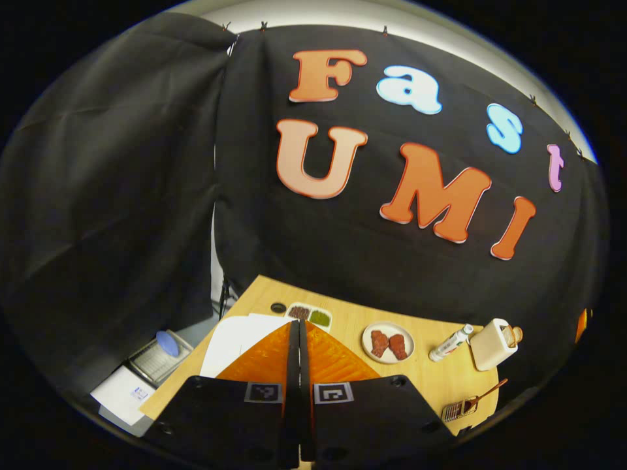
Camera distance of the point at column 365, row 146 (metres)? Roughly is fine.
0.62 metres
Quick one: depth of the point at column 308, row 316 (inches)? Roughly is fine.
26 inches
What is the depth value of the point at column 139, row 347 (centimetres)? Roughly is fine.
61 centimetres
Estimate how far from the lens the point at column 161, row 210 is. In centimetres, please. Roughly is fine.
59 centimetres
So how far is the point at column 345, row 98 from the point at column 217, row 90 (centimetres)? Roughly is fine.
53 centimetres
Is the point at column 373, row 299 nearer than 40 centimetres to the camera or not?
No
